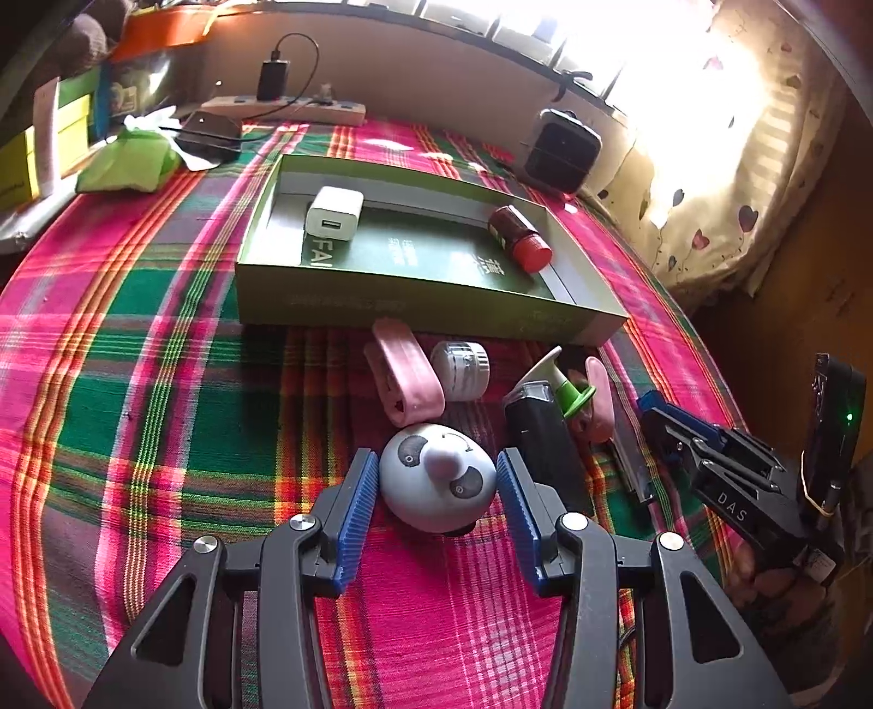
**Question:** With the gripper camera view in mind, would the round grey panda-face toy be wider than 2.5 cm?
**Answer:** Yes

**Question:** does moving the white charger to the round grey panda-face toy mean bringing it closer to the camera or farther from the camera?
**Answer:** Closer

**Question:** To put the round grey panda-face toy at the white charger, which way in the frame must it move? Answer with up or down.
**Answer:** Up

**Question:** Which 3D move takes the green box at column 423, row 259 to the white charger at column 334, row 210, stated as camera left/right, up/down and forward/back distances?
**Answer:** Left by 5 cm / up by 2 cm / back by 3 cm

